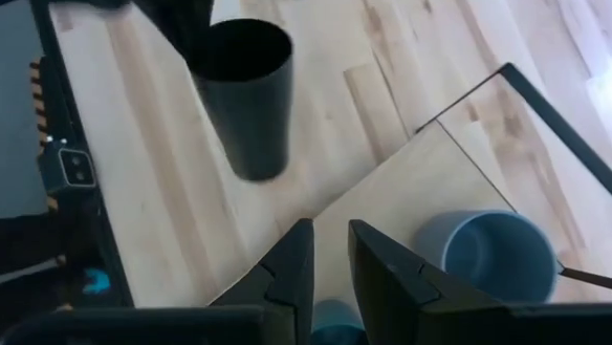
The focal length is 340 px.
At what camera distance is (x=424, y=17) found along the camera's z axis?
415 millimetres

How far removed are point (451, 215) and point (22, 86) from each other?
1.559 metres

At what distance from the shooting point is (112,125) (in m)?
0.412

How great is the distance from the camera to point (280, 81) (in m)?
0.234

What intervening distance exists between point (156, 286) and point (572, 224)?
48.0 centimetres

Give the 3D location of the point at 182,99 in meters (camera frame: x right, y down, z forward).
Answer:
(-0.149, -0.089, 0.413)

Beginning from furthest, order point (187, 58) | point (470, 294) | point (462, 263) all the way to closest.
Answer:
point (462, 263), point (187, 58), point (470, 294)

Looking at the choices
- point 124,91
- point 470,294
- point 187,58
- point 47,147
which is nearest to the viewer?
point 470,294

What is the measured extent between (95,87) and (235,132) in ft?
0.865

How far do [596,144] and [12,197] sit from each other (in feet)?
5.352

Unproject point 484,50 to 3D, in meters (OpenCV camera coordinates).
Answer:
(0.215, -0.146, 0.409)

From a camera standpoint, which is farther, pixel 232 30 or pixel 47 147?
pixel 47 147

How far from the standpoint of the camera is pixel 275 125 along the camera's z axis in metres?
0.271

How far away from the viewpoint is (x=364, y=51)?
41.3 centimetres

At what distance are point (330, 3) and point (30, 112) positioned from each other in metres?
1.339

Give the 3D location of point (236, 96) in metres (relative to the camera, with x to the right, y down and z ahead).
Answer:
(-0.047, -0.051, 0.231)

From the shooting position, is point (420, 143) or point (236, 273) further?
point (236, 273)

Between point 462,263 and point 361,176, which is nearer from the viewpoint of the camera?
point 462,263

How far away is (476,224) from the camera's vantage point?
319 millimetres

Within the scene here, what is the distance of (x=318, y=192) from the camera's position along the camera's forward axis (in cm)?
39.6

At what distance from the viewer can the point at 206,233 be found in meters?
0.395

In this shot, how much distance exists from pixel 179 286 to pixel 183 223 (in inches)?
2.81

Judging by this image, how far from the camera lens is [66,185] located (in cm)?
35.2
